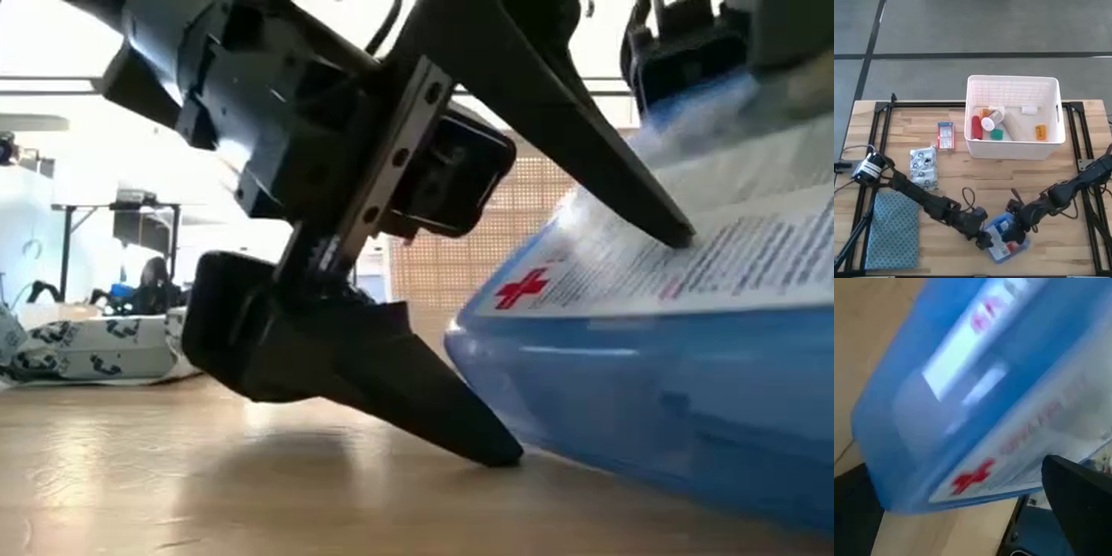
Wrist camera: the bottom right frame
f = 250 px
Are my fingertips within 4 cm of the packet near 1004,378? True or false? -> false
